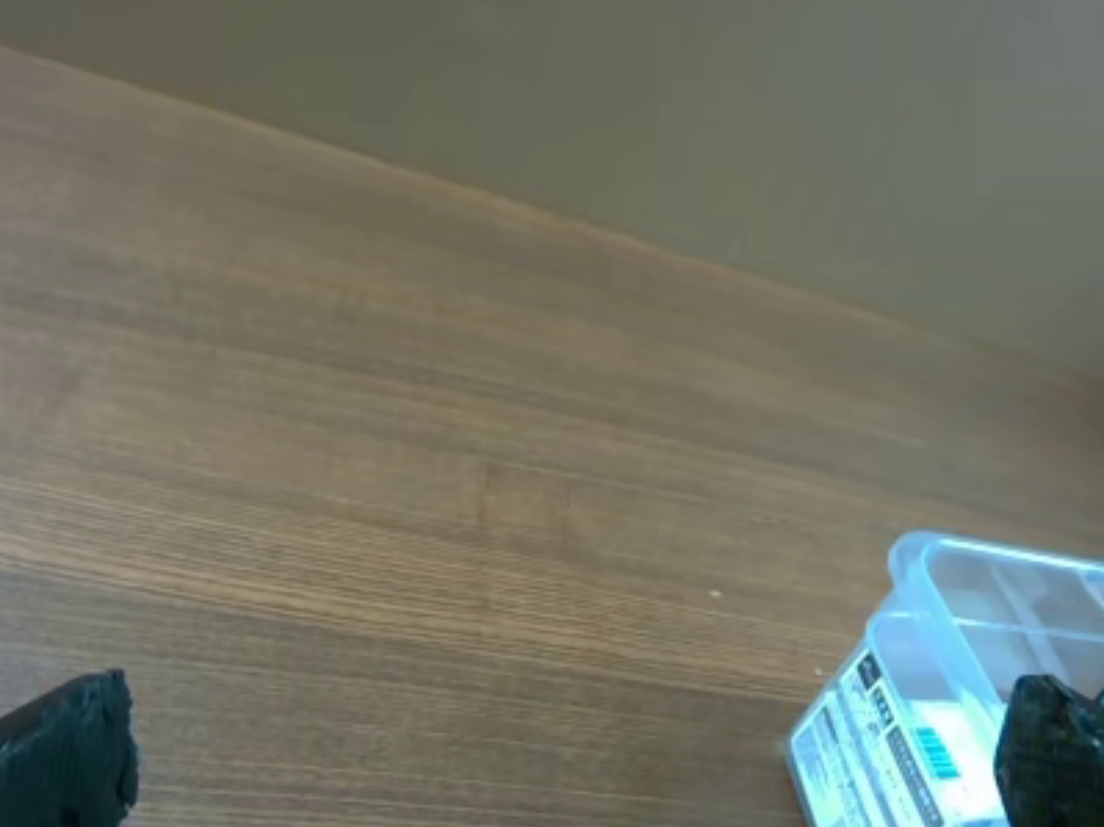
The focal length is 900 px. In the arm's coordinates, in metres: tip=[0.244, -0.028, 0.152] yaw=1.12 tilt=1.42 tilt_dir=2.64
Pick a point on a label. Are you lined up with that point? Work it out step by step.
Label: pixel (900, 750)
Spot straight below the gripper: below the image
Gap right in the image: about 0.144 m
Gap up in the image: about 0.099 m
Image right, in the arm's axes = (cos(yaw), sin(yaw)) = (cos(1.12), sin(1.12)) = (0.436, 0.900)
Image up, in the arm's axes = (-sin(yaw), cos(yaw)) = (-0.900, 0.436)
Move = gap right * image right + gap up * image up = 0.144 * (0.436, 0.900) + 0.099 * (-0.900, 0.436) = (-0.026, 0.173) m
Goal = tip + move = (0.244, -0.028) + (-0.026, 0.173) = (0.218, 0.145) m
Length of the move = sqrt((-0.026)^2 + 0.173^2) = 0.175 m
Lined up (within 0.02 m)? 0.175 >= 0.02, so no
